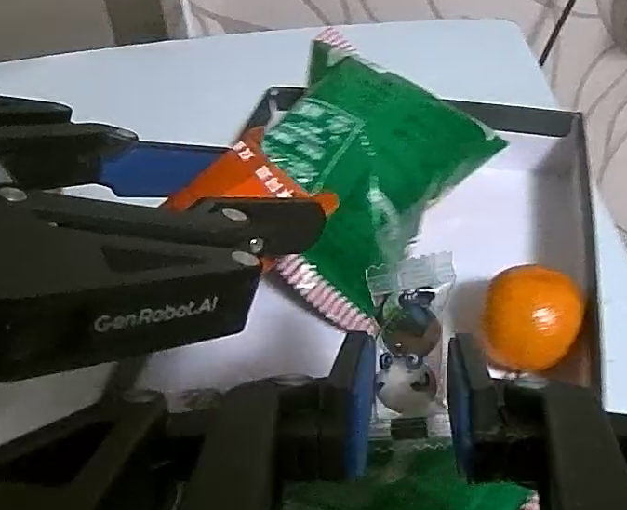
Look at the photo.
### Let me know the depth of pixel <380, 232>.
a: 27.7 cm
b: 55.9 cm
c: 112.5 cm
a

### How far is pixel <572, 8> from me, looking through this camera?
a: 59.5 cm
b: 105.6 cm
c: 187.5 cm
a

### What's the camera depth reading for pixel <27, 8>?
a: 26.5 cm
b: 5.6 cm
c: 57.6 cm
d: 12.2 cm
c

